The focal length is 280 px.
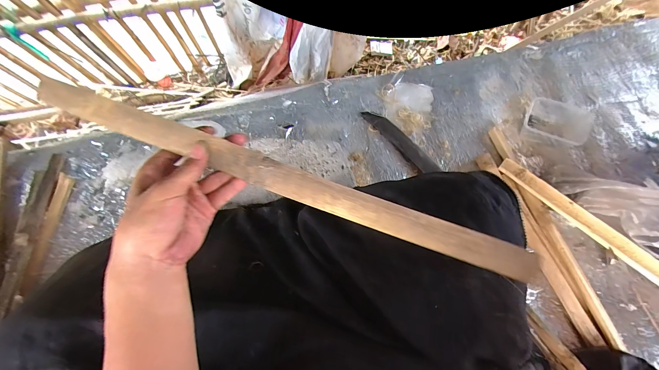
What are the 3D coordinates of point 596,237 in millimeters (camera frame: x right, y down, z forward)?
(452, 88, 476)

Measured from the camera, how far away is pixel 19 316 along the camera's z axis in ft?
1.004

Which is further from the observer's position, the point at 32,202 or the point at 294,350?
the point at 32,202

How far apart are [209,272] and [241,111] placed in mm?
379

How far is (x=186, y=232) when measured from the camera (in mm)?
265

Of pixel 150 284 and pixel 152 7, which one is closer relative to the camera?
pixel 150 284

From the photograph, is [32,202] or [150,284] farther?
[32,202]

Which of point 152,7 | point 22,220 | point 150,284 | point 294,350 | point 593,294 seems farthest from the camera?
point 152,7

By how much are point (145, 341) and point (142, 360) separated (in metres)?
0.016

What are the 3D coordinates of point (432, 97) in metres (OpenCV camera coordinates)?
(0.226, -0.193, 0.616)

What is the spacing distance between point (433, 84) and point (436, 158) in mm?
179

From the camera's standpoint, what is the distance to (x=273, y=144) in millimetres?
493

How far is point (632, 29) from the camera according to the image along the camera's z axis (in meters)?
0.636

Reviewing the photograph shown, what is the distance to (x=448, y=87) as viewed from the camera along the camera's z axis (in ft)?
2.041

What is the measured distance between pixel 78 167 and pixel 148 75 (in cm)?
102.1

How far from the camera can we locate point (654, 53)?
606 mm

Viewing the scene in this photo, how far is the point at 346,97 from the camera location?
0.640 metres

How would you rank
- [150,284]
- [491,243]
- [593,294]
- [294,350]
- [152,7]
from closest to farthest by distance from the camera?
[150,284]
[491,243]
[294,350]
[593,294]
[152,7]

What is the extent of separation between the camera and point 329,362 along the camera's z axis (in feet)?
0.962

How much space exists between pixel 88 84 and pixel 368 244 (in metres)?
1.700

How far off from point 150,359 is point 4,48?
5.380 ft

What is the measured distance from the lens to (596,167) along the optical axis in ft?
1.788

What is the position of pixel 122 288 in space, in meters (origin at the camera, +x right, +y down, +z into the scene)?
(-0.171, 0.086, 0.232)
